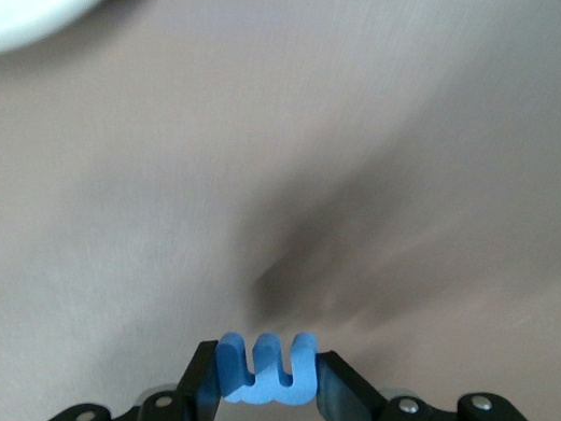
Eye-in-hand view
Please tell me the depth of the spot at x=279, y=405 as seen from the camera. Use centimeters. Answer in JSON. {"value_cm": 18.8}
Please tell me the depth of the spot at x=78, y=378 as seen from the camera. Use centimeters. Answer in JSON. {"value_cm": 19.5}
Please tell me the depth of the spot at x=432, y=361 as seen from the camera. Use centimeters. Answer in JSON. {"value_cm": 17.5}
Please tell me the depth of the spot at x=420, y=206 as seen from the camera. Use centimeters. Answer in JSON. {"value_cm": 16.0}
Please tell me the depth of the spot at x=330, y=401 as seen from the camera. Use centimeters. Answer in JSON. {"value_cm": 12.9}
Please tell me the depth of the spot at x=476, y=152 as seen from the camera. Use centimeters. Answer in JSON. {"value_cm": 15.3}
